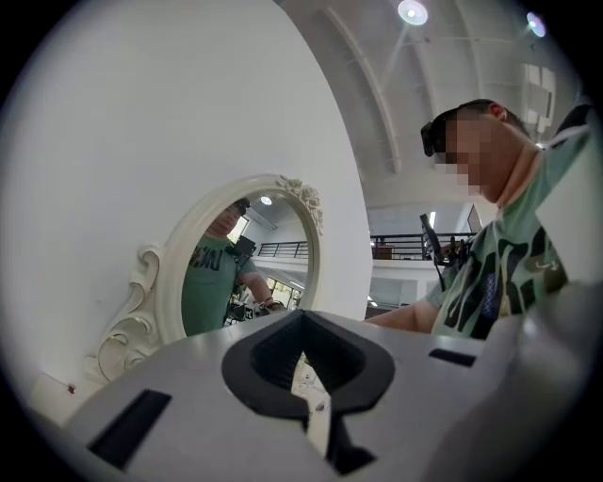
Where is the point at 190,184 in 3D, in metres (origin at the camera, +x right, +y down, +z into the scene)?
(-0.247, -0.126, 0.255)

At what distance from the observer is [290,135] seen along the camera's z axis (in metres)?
0.52

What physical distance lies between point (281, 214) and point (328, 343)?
46.6 cm

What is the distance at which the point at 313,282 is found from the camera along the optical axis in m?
0.59

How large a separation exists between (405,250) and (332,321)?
4898 millimetres

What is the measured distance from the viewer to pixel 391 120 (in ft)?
10.69

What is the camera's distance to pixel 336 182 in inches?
35.61

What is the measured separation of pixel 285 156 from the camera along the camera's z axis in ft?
1.63

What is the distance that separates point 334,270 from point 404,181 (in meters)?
5.71

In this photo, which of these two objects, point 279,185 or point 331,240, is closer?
point 279,185

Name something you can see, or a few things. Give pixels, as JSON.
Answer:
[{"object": "mirror", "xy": [240, 265]}]

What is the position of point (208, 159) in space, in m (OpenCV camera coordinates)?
(-0.228, -0.198, 0.281)

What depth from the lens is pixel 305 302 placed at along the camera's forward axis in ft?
1.82

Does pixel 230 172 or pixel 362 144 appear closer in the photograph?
pixel 230 172

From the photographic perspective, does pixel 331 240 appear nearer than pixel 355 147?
Yes

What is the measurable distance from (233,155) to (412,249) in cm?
495.9

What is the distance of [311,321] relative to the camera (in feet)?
0.30

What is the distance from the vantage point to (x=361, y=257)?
4.436 feet
